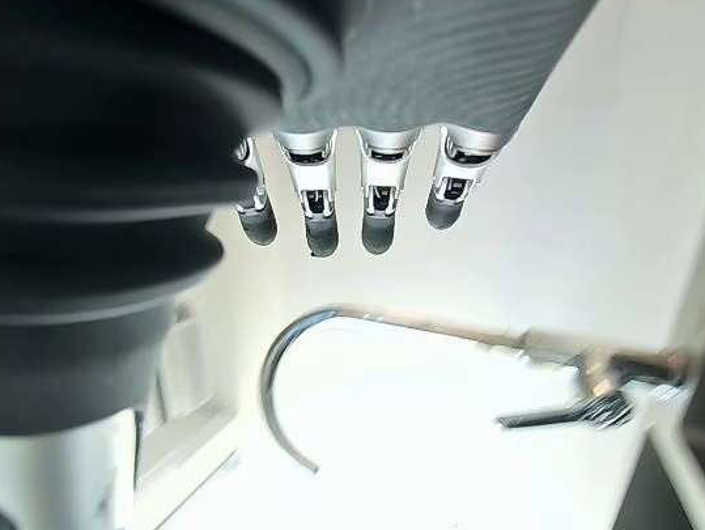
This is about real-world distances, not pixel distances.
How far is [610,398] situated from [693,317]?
101 millimetres

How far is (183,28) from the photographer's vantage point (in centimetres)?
4.8

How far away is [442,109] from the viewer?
8.9cm

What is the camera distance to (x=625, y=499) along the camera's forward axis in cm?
43.4

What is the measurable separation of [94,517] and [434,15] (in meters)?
0.089

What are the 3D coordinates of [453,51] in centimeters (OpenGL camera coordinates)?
(1.7, 3.5, -7.3)

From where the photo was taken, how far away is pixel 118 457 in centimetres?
5.8

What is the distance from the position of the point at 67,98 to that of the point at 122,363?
0.032 metres

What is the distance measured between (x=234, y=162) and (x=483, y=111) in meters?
0.054

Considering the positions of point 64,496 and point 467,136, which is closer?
point 64,496

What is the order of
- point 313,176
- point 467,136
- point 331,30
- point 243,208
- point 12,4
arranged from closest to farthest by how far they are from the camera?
point 12,4, point 331,30, point 467,136, point 313,176, point 243,208

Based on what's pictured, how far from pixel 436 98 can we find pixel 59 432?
0.084m

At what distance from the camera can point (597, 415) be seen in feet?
1.156

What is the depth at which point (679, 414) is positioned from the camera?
0.351m

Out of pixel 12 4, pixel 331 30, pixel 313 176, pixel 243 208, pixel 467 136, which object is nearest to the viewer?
pixel 12 4

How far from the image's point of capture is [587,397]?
14.38 inches

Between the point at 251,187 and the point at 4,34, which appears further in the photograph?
the point at 251,187

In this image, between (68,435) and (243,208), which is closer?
(68,435)

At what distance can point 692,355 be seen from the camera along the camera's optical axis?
350 mm

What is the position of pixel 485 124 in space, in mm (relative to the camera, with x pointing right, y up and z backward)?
(30, 31, -96)

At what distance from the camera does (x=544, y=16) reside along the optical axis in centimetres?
6.9

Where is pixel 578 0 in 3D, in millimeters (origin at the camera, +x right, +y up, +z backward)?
(35, 41, -68)

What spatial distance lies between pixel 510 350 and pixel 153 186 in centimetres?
43.0
